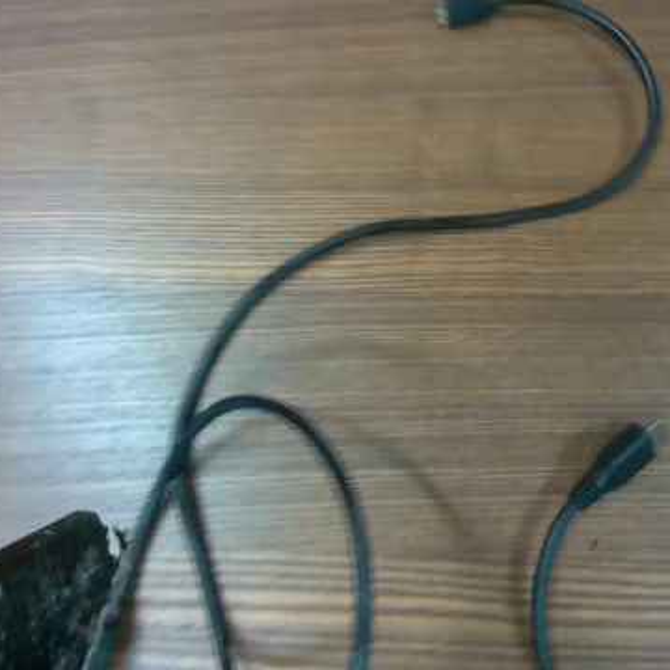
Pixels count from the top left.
The gripper's remaining advance to be level with the small plug @ (629, 453) is 0.135 meters.
To bring the tool in line with the small plug @ (629, 453), nudge it right.
